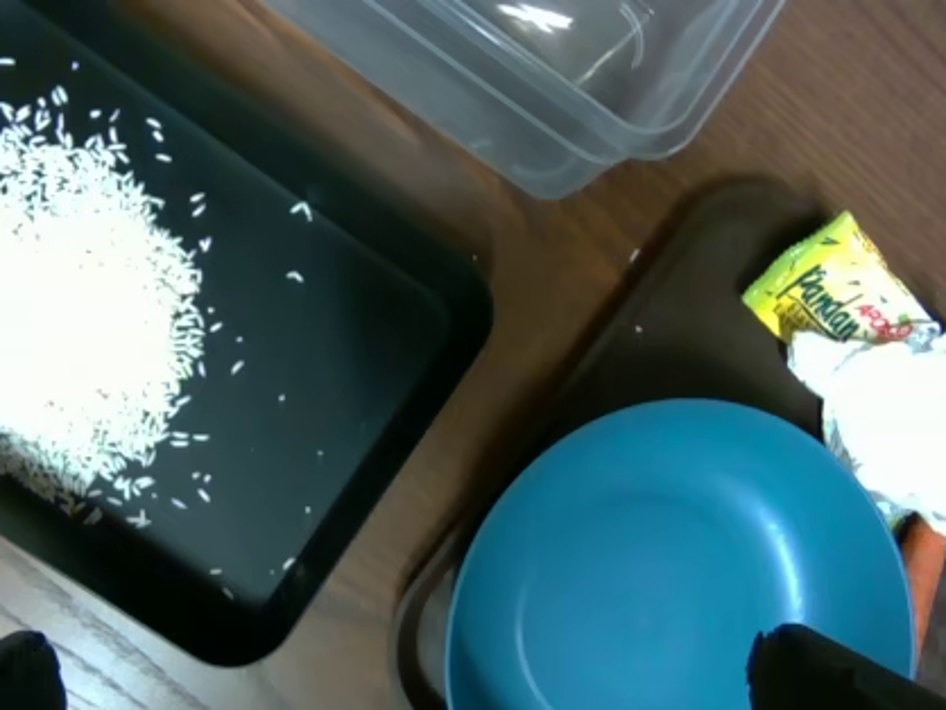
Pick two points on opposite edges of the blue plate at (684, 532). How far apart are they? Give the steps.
Real size ≈ 19.3 cm
Edges: (452, 609), (907, 603)
Size in pixels = sqrt((907 - 452)^2 + (609 - 603)^2) = 455 px
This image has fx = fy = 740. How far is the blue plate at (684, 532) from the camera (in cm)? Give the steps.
Distance from the camera = focal length * real size / size in pixels = 740 * 19.3 / 455 = 31.4 cm
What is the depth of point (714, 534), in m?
0.34
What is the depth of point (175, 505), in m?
0.31
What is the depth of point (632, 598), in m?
0.34
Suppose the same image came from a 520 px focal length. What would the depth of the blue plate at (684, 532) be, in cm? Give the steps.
Distance from the camera = focal length * real size / size in pixels = 520 * 19.3 / 455 = 22.1 cm
